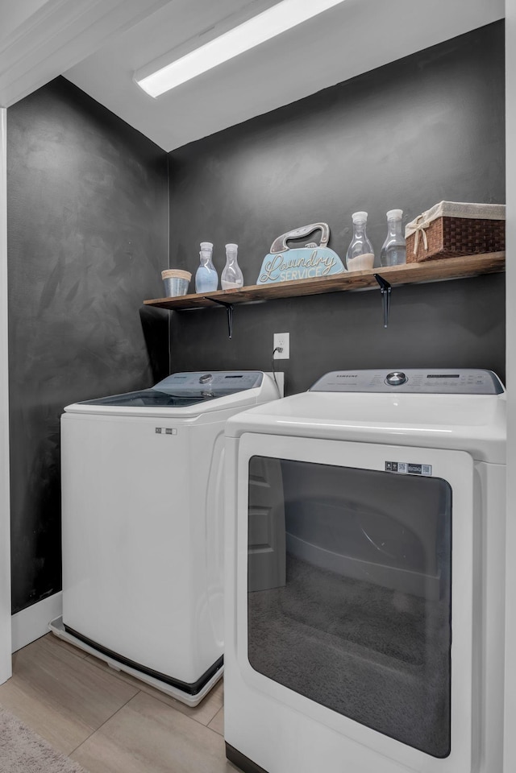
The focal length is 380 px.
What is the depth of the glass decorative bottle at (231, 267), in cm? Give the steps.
Opposite edges: (227, 243), (234, 289)
Physical size: about 24.0 cm
Size in the image = sqrt((234 - 227)^2 + (289 - 243)^2) = 47 px
Distance = focal length * physical size / size in the image = 380 * 24.0 / 47 = 194.0 cm
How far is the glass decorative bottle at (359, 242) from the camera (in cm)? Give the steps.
Opposite edges: (360, 211), (360, 271)
Physical size: about 25.5 cm
Size in the image = 271 - 211 = 60 px
Distance = focal length * physical size / size in the image = 380 * 25.5 / 60 = 161.5 cm
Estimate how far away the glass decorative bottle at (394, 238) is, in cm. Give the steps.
Opposite edges: (393, 209), (392, 266)
Physical size: about 23.3 cm
Size in the image = sqrt((393 - 392)^2 + (266 - 209)^2) = 57 px
Distance = focal length * physical size / size in the image = 380 * 23.3 / 57 = 155.3 cm
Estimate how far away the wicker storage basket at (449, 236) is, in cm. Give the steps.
Opposite edges: (404, 235), (505, 222)
Physical size: about 36.0 cm
Size in the image = sqrt((505 - 404)^2 + (235 - 222)^2) = 102 px
Distance = focal length * physical size / size in the image = 380 * 36.0 / 102 = 134.1 cm
